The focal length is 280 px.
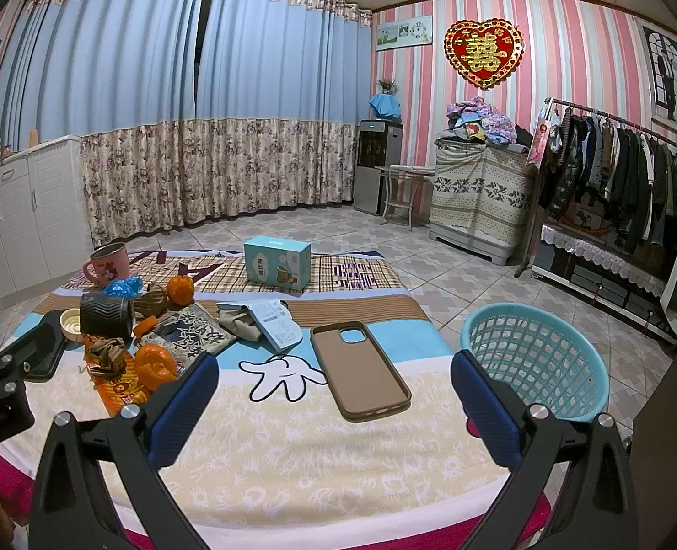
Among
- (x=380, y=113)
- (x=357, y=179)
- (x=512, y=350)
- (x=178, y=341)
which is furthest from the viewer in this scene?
(x=357, y=179)

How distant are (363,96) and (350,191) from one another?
1177mm

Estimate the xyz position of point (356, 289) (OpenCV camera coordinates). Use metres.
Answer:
(0.030, 0.024, 0.476)

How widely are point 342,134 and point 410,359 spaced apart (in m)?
2.987

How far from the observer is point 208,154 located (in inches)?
84.16

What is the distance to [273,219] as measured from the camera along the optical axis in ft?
8.395

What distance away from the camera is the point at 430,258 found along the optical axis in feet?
6.345

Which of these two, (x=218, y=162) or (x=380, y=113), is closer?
(x=218, y=162)

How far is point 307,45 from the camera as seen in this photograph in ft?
7.016

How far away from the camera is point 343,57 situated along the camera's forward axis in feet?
7.951

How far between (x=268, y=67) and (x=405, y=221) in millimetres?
2036

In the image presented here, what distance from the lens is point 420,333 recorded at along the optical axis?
0.369 m

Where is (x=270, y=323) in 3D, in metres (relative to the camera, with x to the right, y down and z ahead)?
(-0.084, 0.060, 0.339)

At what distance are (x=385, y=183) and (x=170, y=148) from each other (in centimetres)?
209.3

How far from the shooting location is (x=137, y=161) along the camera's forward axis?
1.706 m

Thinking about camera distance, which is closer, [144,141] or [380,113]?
[144,141]

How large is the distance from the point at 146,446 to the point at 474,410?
10.3 centimetres

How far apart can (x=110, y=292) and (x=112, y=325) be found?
95mm

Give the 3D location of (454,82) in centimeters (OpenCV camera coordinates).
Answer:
(113.1, -184.8, 209.5)

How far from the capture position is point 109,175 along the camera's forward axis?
157.5 cm

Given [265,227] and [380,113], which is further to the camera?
[380,113]

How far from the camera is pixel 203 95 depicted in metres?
1.821

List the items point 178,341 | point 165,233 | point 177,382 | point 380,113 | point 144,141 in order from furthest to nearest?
point 380,113 → point 165,233 → point 144,141 → point 178,341 → point 177,382
